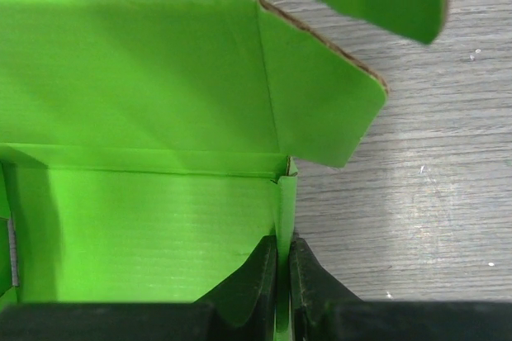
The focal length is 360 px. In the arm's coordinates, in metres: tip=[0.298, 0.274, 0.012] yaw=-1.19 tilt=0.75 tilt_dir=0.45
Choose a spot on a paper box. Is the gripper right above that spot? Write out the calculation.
Paper box: at (134, 109)
Where the gripper would land: (282, 243)
Offset right in the image ~ -0.041 m
Offset up in the image ~ 0.051 m
Image right, in the arm's axes = (cos(yaw), sin(yaw)) = (cos(-1.19), sin(-1.19)) = (0.372, -0.928)
Image up, in the arm's axes = (-sin(yaw), cos(yaw)) = (0.928, 0.372)
Move = offset right * image right + offset up * image up = -0.041 * (0.372, -0.928) + 0.051 * (0.928, 0.372) = (0.032, 0.057) m
Goal = tip + move = (0.298, 0.274) + (0.032, 0.057) = (0.330, 0.331) m
Distance to move = sqrt(0.032**2 + 0.057**2) = 0.065 m
Lined up (within 0.02 m)? 0.065 >= 0.02, so no
